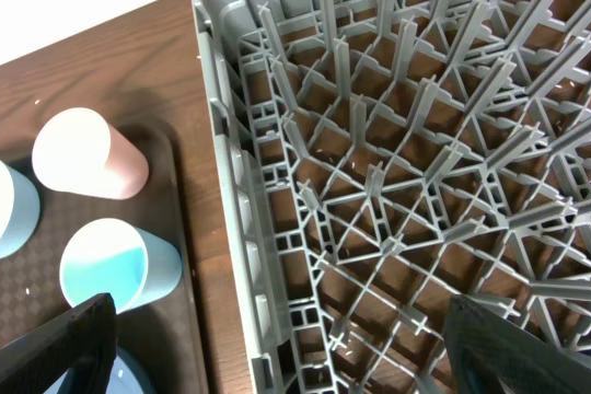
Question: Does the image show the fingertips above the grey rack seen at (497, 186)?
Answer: No.

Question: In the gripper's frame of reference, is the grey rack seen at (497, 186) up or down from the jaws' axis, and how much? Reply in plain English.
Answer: Go 46mm down.

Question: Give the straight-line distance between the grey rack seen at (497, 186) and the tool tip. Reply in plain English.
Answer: 273mm from the fingertips.

